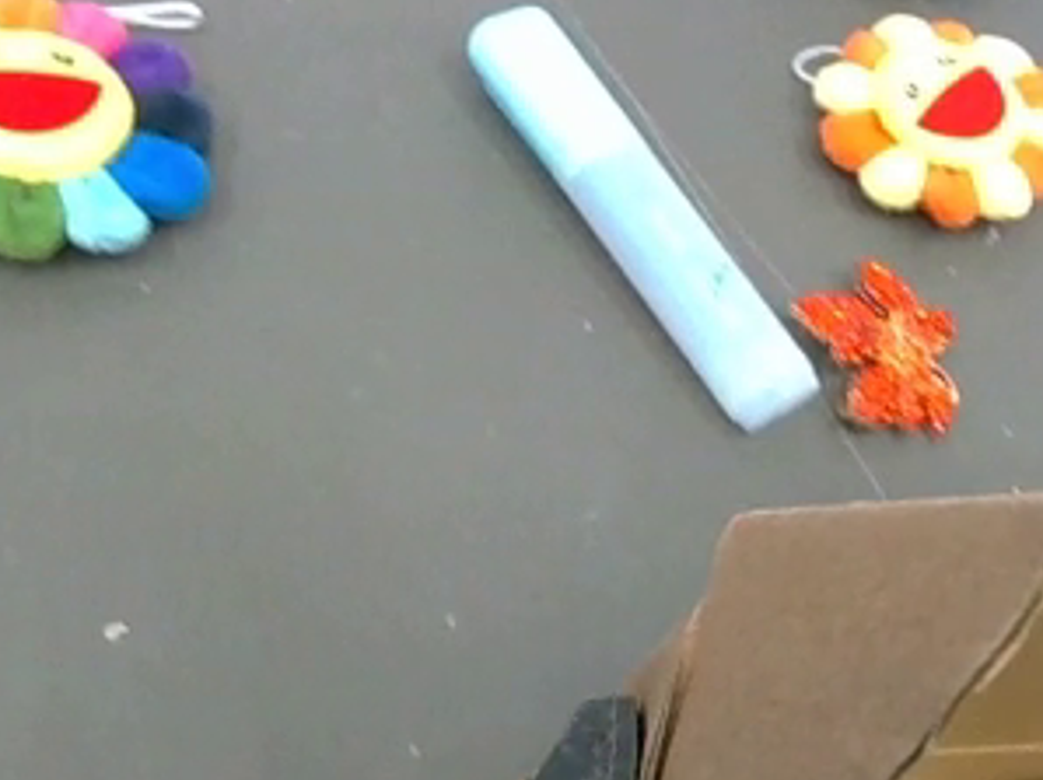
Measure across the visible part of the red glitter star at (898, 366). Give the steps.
True size ≈ 3.9 cm
Opposite edges: (859, 287), (931, 431)
Size in the image = sqrt((931 - 859)^2 + (431 - 287)^2) = 161 px
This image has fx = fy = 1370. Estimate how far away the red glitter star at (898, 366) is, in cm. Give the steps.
Depth = focal length * true size / size in the image = 1370 * 3.9 / 161 = 33.2 cm
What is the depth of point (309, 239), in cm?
30.3
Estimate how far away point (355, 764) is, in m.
0.256
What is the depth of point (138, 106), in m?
0.290
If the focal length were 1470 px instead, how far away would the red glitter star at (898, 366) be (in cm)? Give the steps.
Depth = focal length * true size / size in the image = 1470 * 3.9 / 161 = 35.6 cm
